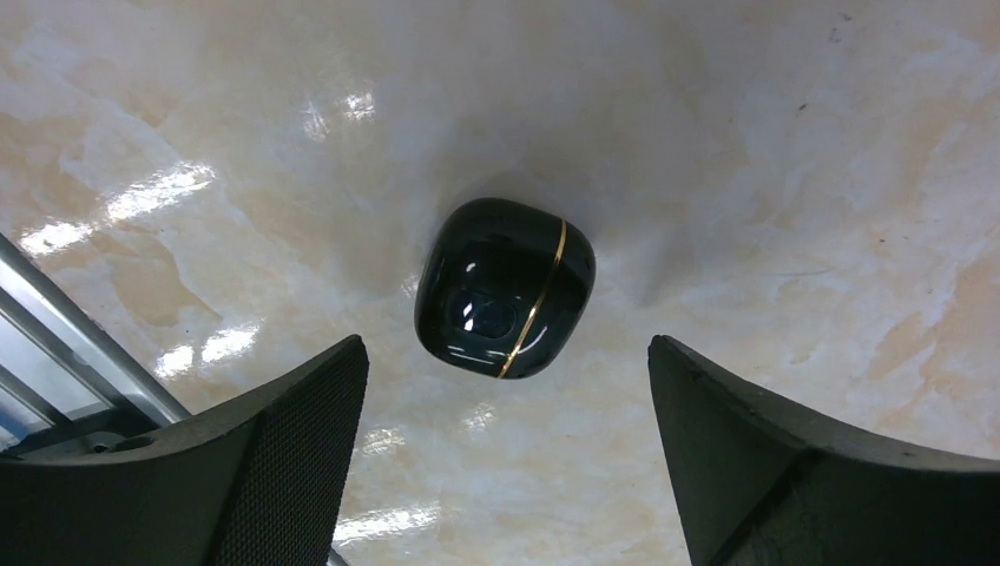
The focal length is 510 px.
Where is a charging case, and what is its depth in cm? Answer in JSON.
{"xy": [505, 287], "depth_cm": 12.8}
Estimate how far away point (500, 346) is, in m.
0.139
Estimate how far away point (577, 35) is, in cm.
11.7
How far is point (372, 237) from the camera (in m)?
0.149
